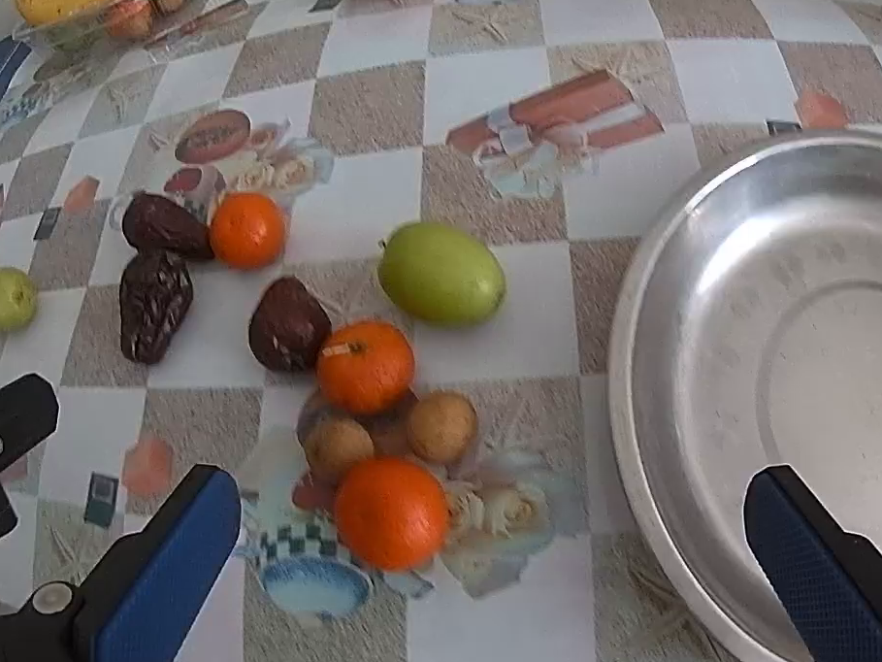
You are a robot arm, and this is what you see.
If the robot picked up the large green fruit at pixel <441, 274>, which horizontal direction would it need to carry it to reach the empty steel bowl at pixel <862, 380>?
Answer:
Right
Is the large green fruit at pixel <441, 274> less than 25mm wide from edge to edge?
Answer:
No
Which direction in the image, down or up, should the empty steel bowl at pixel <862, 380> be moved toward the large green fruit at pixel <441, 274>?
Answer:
Up
